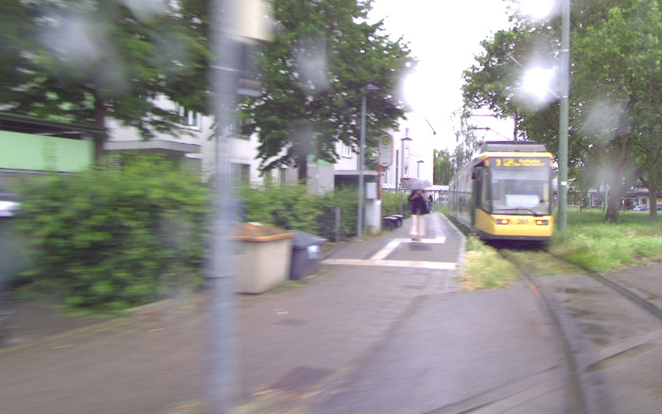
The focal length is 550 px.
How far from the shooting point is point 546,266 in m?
11.5

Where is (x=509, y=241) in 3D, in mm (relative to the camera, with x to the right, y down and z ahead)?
(6348, 1187, 19149)

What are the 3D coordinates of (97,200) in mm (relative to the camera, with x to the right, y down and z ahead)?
(-2759, -73, 6613)

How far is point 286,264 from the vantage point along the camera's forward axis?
8498 mm

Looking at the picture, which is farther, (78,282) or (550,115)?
(550,115)

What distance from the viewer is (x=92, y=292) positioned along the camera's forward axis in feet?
21.6

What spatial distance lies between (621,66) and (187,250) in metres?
18.9

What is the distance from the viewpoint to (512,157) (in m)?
16.7

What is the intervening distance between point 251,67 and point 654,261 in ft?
40.1

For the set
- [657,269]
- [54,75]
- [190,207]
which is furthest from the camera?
[657,269]

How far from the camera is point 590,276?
34.6 feet

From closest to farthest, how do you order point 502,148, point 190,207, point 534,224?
point 190,207
point 534,224
point 502,148

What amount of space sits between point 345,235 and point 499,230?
4591mm

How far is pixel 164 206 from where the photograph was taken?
7052 mm

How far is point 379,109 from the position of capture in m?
18.0

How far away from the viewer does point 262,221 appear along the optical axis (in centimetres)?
970

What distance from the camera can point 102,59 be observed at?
936 centimetres

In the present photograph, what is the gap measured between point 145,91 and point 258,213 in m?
3.41

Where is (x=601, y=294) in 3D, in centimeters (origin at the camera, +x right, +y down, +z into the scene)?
(433, 135, 854)

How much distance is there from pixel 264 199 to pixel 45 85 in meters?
4.56

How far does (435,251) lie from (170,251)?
767 cm

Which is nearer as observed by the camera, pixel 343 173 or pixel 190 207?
pixel 190 207

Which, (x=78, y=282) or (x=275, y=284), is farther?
(x=275, y=284)
